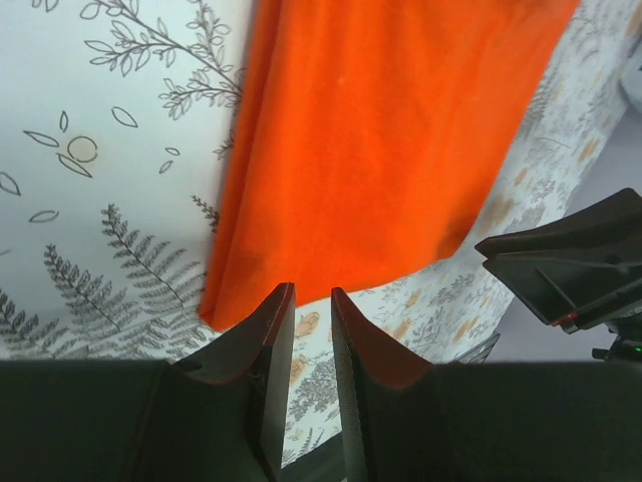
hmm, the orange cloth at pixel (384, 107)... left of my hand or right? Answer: Relative to my fingers, the orange cloth is on my right.
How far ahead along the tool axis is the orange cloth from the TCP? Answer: Moving straight along its axis, the tool tip reaches the level of the orange cloth after 0.075 m.
